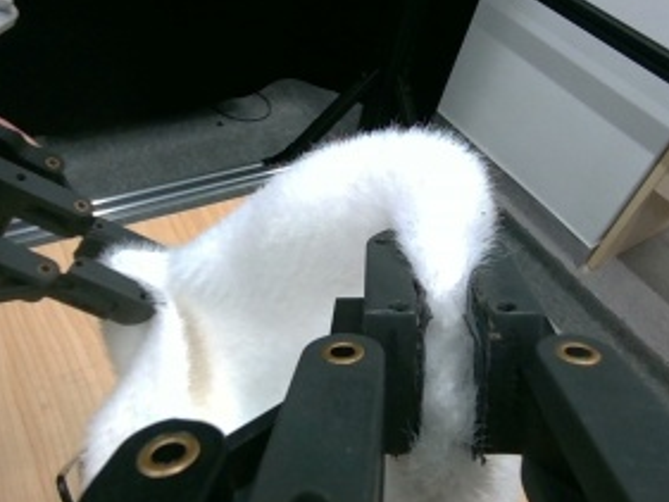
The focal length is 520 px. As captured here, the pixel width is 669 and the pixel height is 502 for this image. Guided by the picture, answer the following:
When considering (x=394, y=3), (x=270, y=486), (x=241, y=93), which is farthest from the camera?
(x=241, y=93)

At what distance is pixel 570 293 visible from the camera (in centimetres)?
137.9

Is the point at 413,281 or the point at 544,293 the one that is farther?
the point at 544,293

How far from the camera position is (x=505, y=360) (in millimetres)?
77

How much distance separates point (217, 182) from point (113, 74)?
1.279 feet

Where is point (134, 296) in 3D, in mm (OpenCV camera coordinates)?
(-80, 18, 217)

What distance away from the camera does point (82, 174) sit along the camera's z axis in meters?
1.421

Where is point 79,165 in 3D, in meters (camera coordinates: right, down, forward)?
(-0.678, -0.231, 1.449)

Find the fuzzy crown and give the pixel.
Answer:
(444, 212)

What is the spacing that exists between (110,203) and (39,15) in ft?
1.476

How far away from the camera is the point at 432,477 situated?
3.41 inches

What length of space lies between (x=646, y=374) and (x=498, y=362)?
1.405 meters

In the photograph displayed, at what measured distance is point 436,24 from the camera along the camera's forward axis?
1343 millimetres

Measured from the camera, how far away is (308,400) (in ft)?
0.205

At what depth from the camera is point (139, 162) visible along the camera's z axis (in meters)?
1.492

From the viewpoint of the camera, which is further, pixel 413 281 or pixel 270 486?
pixel 413 281

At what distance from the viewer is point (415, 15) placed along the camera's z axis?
1311mm

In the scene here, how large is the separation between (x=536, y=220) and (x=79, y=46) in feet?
4.385
